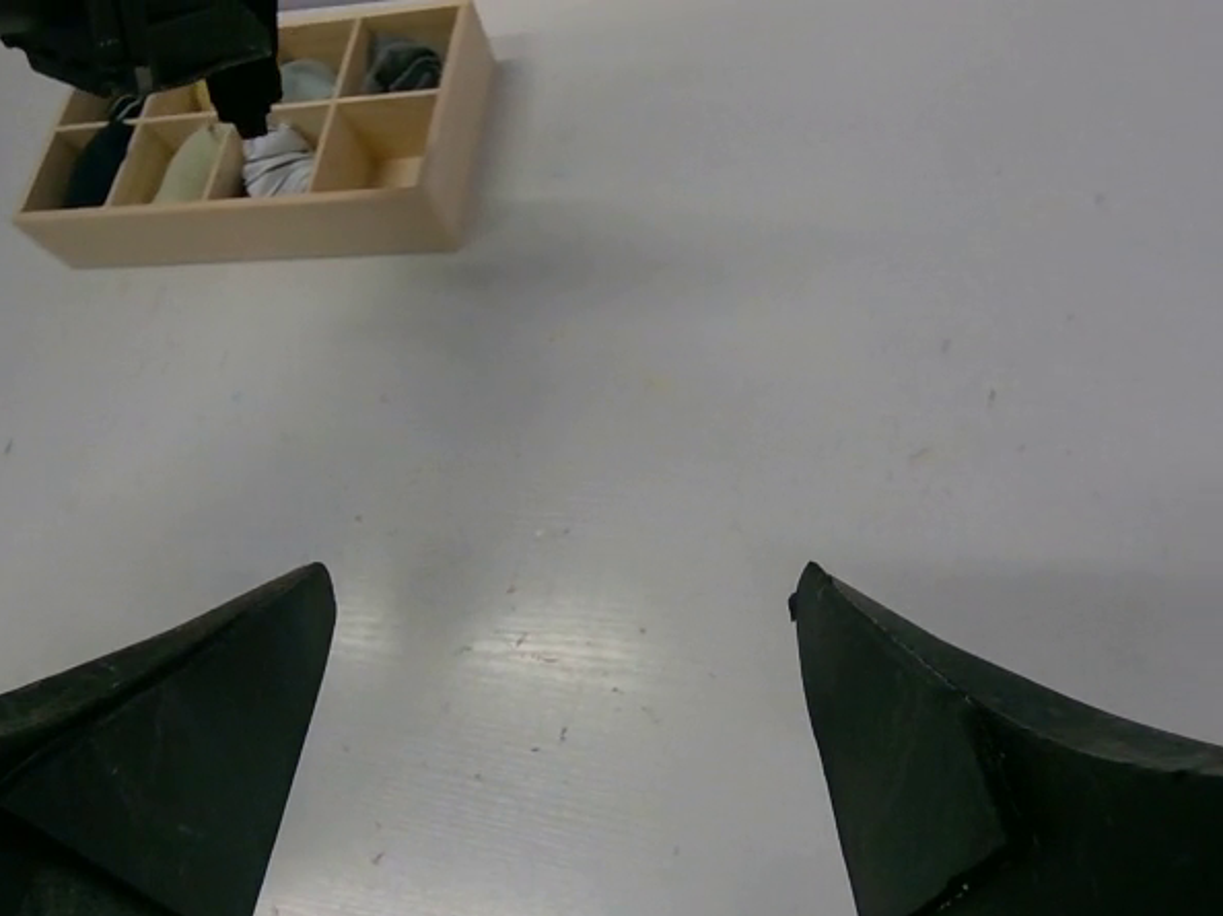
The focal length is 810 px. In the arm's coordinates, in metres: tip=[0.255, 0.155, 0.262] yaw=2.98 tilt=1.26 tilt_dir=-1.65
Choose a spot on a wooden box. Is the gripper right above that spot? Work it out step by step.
Wooden box: pixel (381, 194)
Going straight down, the gripper lands at: (717, 725)
Offset right in the picture ≈ -0.175 m
Offset up in the picture ≈ 0.301 m
Picture right, in the arm's axes = (cos(yaw), sin(yaw)) = (cos(2.98), sin(2.98)) = (-0.987, 0.161)
Picture up, in the arm's axes = (-sin(yaw), cos(yaw)) = (-0.161, -0.987)
Move = offset right × picture right + offset up × picture up = -0.175 × (-0.987, 0.161) + 0.301 × (-0.161, -0.987) = (0.124, -0.325) m
Target = tip + move = (0.255, 0.155) + (0.124, -0.325) = (0.379, -0.170) m
Distance to move = √(0.124² + (-0.325)²) = 0.348 m
Lined up (within 0.02 m)? 0.348 ≥ 0.02, so no
